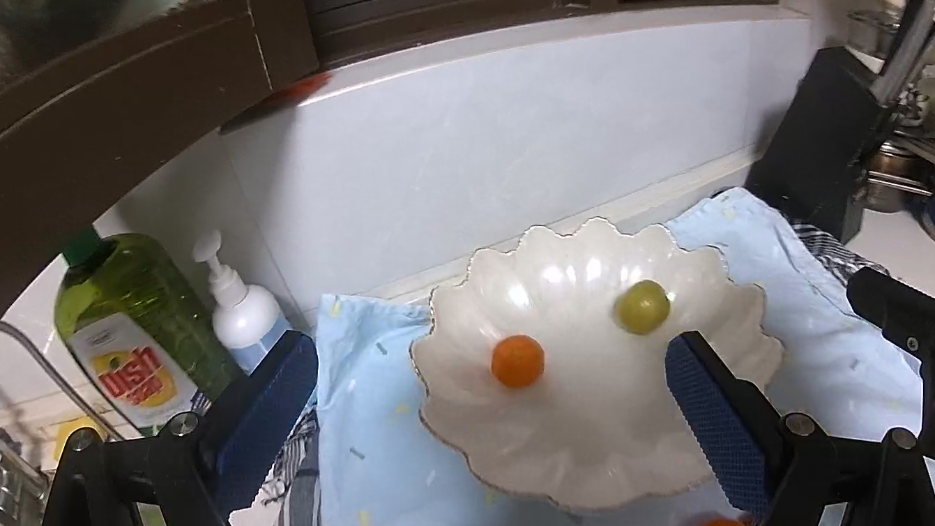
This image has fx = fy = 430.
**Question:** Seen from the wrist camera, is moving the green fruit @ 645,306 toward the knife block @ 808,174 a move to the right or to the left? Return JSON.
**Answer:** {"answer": "right"}

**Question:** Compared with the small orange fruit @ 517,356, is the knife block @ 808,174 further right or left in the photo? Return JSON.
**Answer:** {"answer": "right"}

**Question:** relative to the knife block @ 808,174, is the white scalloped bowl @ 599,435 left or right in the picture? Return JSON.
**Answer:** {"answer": "left"}

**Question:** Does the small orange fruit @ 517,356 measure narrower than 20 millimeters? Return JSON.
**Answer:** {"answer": false}

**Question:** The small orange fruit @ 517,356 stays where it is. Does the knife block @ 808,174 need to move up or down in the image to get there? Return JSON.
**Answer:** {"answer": "down"}

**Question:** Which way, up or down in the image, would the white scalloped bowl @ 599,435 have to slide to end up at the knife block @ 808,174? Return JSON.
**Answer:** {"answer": "up"}

